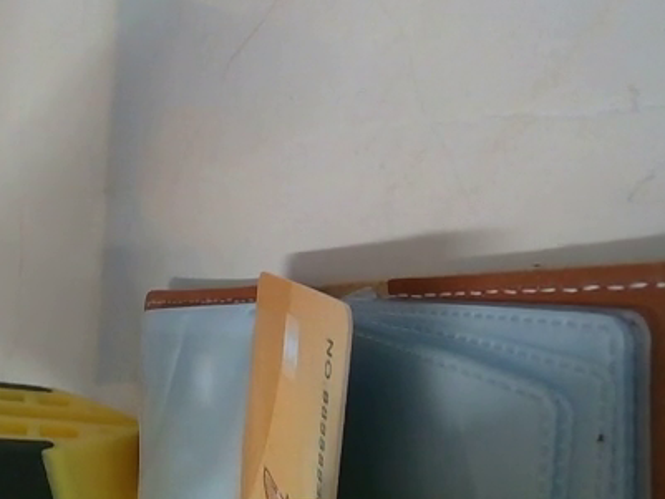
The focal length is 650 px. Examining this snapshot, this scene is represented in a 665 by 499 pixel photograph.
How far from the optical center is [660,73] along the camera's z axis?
0.075m

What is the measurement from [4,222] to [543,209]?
0.427m

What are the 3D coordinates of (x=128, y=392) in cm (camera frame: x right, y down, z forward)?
(-6.7, 4.7, 21.0)

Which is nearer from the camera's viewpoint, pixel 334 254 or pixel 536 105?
pixel 536 105

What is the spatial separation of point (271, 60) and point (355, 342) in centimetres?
7.2

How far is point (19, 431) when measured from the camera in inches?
6.50

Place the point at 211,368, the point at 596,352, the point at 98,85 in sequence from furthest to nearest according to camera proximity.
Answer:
the point at 98,85 → the point at 211,368 → the point at 596,352

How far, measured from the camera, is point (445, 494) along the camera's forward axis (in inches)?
3.54

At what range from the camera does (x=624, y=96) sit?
78 millimetres

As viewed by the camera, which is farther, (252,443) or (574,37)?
(252,443)

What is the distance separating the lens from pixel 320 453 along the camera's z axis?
92 millimetres

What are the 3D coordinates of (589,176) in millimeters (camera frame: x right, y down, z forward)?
(31, -9, 81)

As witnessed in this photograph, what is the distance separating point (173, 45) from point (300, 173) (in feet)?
0.286

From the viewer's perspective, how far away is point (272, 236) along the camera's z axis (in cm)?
14.2

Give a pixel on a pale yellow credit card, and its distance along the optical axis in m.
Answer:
(297, 388), 0.104 m

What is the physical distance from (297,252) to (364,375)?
3.6cm

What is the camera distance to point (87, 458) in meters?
0.157

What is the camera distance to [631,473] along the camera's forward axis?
0.068m
